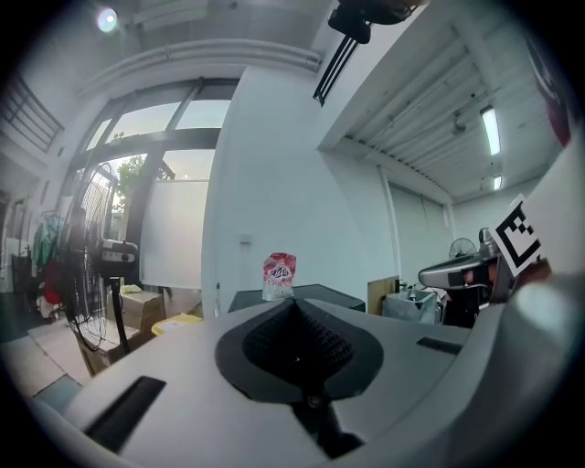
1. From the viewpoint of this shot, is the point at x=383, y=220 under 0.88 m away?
no
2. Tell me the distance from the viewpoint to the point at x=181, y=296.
1.3 m
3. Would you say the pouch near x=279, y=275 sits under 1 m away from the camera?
yes
